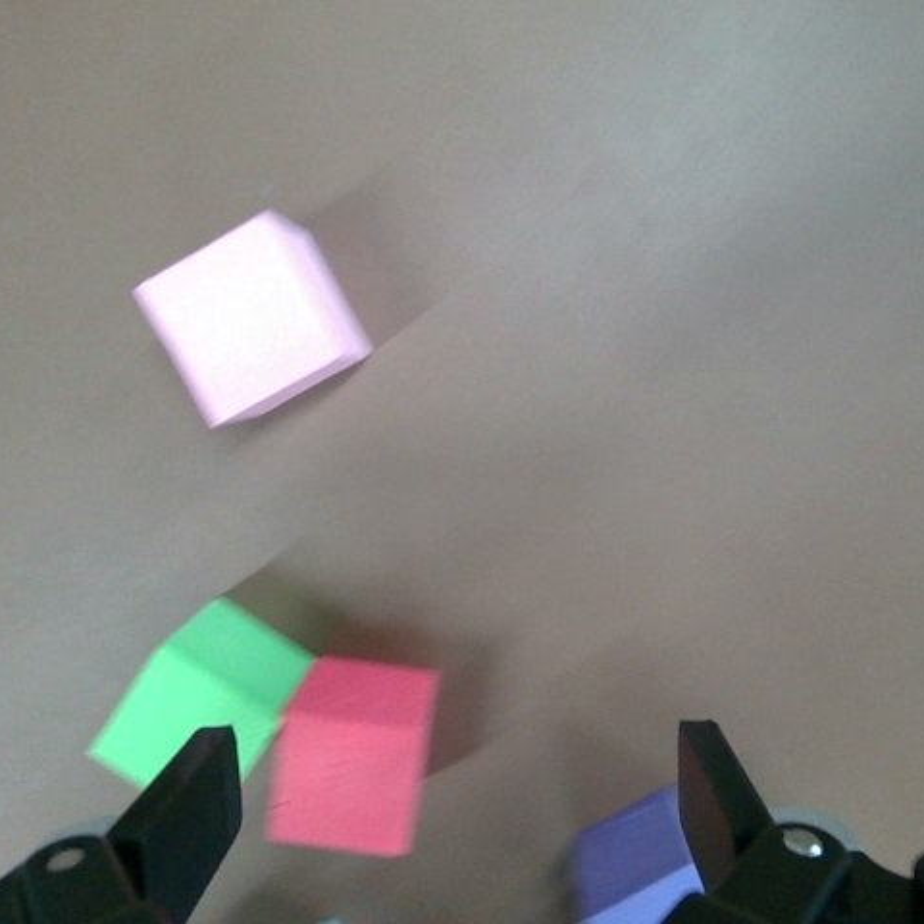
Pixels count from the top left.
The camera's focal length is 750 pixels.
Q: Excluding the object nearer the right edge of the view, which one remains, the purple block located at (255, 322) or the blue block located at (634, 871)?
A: The purple block.
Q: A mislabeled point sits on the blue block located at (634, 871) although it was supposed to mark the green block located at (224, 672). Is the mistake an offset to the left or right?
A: Right.
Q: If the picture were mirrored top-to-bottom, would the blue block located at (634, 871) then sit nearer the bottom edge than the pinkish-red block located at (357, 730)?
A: No.
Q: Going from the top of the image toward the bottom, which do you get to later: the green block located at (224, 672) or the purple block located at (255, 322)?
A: The green block.
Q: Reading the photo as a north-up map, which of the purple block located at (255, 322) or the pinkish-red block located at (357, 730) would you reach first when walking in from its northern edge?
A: The purple block.
